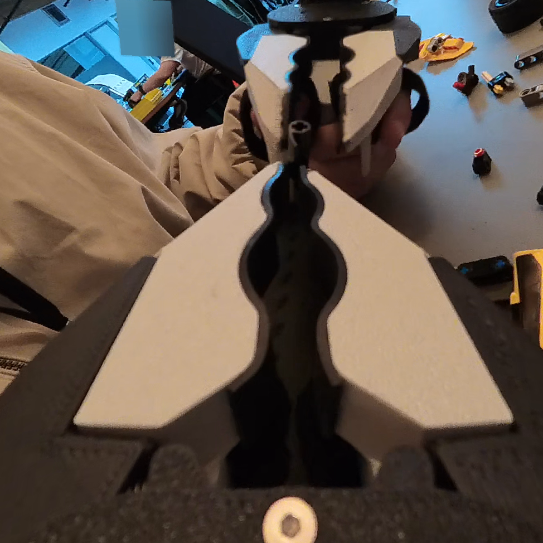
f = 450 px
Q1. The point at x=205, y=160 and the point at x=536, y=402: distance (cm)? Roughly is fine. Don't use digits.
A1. forty centimetres

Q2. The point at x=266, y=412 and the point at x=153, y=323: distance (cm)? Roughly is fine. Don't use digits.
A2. sixteen centimetres

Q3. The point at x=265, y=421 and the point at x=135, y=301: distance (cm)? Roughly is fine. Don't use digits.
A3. fifteen centimetres

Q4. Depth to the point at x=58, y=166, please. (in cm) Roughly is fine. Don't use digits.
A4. thirty-three centimetres

